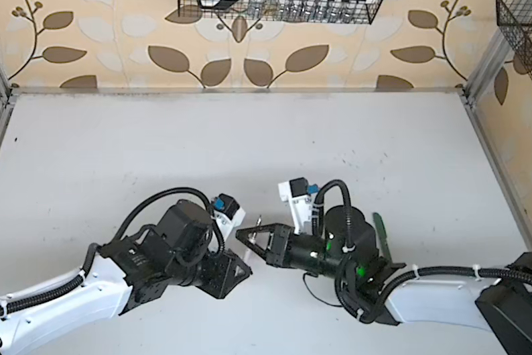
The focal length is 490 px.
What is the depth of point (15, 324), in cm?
46.6
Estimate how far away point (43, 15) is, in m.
1.097
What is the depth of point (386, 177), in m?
1.067
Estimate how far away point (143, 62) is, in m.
1.191
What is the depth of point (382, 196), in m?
1.037
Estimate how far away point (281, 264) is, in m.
0.756
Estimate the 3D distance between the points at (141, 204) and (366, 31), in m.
0.681
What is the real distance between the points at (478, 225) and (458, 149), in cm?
19.5
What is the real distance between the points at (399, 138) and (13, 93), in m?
0.956
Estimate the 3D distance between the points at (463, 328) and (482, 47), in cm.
82.4
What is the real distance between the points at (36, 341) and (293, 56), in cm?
88.6
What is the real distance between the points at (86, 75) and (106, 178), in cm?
31.4
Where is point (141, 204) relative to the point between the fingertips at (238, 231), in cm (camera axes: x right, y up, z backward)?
-15.6, 5.4, 6.2
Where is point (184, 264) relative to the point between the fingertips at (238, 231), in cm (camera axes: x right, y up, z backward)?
-8.4, -1.5, 16.6
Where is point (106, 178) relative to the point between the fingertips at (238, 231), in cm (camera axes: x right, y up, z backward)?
-27.1, 7.2, -22.5
